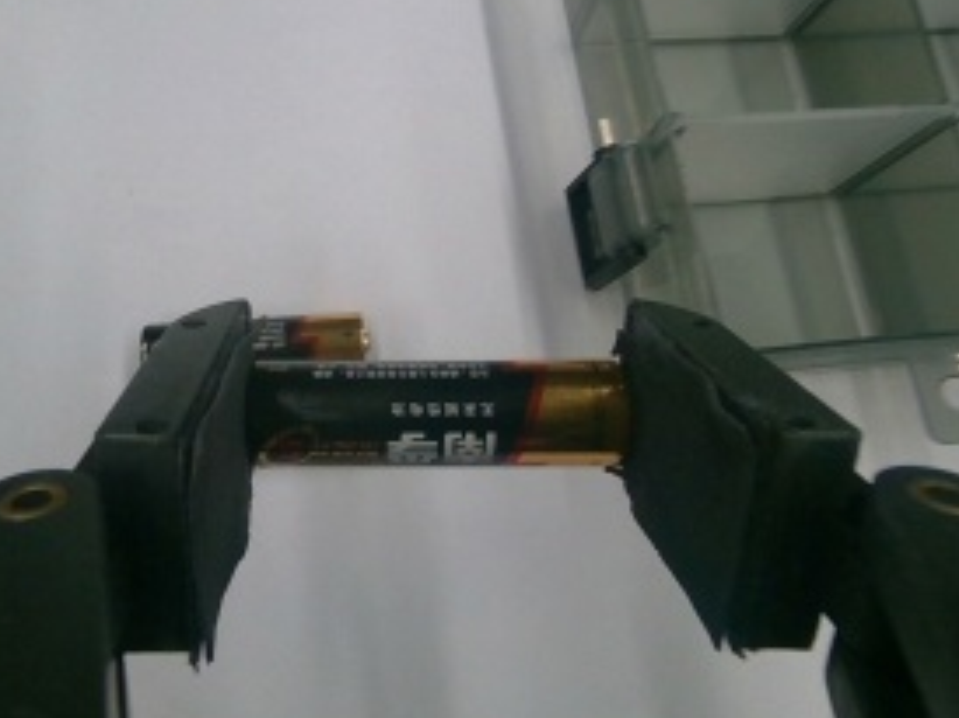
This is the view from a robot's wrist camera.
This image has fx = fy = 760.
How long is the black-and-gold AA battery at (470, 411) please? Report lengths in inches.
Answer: 1.7 in
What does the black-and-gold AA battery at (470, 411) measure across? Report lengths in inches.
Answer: 0.4 in
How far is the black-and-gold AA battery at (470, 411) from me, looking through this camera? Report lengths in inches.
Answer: 3.3 in
